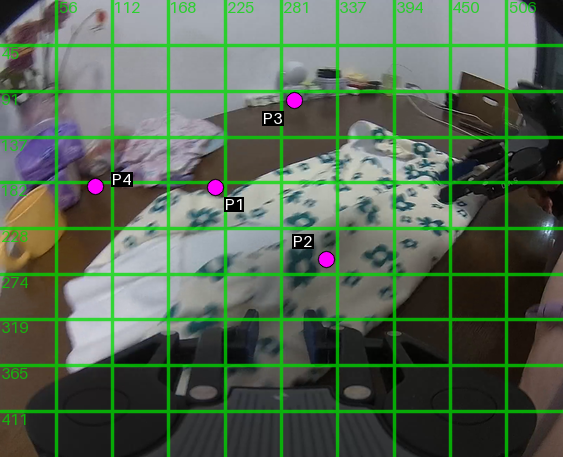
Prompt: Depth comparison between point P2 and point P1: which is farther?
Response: point P1

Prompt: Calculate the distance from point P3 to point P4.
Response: 608 millimetres

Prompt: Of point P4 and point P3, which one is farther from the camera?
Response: point P3

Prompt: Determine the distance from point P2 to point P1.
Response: 213 millimetres

